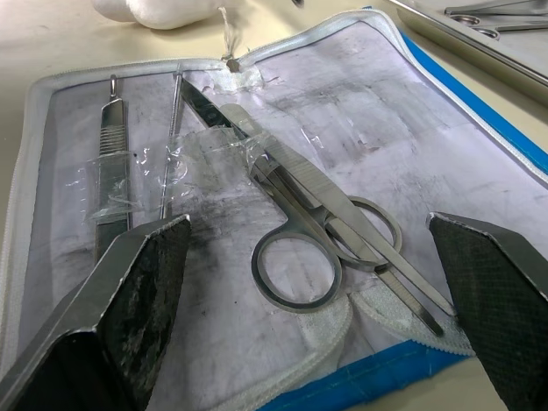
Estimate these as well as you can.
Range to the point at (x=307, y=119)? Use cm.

13.7 cm

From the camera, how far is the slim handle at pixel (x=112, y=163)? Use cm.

12.0 cm

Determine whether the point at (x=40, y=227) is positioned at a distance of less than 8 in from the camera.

yes

